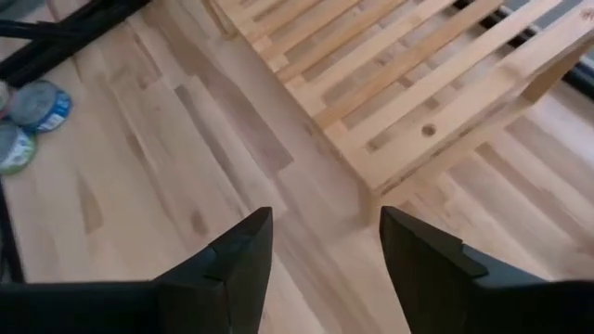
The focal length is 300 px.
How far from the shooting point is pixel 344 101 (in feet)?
0.735

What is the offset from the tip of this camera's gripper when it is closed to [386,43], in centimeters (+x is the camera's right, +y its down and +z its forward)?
(5.4, -11.6, 12.5)

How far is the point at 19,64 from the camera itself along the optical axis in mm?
563

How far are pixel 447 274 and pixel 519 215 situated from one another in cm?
33.5

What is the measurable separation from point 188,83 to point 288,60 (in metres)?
0.297

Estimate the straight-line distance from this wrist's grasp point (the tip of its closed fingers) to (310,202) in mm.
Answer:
272

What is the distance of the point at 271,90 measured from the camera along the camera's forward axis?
17.68 inches

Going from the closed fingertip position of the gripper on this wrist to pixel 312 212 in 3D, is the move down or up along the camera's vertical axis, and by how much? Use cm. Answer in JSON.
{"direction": "down", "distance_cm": 3.8}

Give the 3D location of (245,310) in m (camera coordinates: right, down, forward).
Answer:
(-0.014, 0.034, 0.071)

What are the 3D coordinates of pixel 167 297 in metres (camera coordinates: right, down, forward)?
(-0.017, 0.017, 0.038)

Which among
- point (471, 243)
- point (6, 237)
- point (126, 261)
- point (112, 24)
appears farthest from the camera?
point (112, 24)

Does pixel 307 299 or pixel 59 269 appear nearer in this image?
pixel 307 299

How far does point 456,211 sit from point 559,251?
0.341 ft

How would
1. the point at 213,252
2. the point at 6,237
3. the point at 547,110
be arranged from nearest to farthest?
the point at 213,252, the point at 547,110, the point at 6,237

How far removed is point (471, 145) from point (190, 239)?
0.372 metres

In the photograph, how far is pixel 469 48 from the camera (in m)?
0.219

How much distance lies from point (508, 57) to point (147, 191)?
1.460 ft

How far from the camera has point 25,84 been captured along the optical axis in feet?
1.838

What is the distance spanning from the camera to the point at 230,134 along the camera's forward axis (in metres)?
0.437

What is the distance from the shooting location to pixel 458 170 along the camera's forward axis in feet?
1.173

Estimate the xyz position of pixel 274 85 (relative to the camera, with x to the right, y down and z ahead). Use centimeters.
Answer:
(-4.3, -12.3, 45.1)

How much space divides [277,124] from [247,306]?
1.207 feet

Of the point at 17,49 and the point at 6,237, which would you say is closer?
the point at 6,237

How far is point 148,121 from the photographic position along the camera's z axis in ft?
1.558

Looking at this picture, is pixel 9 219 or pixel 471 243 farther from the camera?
pixel 9 219

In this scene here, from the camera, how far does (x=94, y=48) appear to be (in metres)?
0.561

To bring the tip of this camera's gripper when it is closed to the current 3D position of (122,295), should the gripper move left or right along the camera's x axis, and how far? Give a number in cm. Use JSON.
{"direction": "left", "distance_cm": 3.2}
